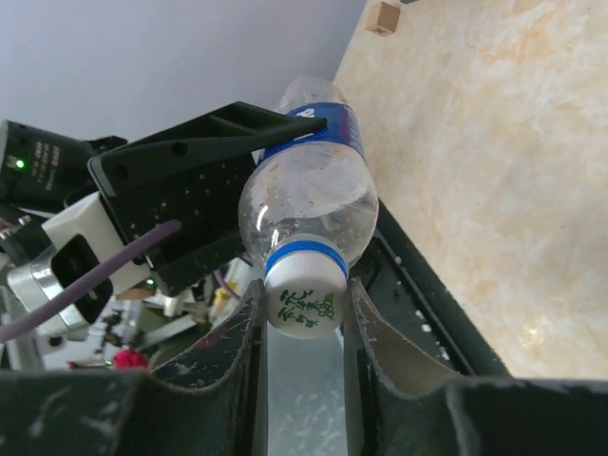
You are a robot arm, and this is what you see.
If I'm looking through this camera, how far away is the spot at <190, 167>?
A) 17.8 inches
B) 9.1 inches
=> B
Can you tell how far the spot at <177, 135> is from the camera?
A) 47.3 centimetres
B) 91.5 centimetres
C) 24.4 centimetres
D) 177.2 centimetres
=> C
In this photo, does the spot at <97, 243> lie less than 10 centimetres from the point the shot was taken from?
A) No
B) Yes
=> A
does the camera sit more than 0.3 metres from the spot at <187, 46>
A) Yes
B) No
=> A
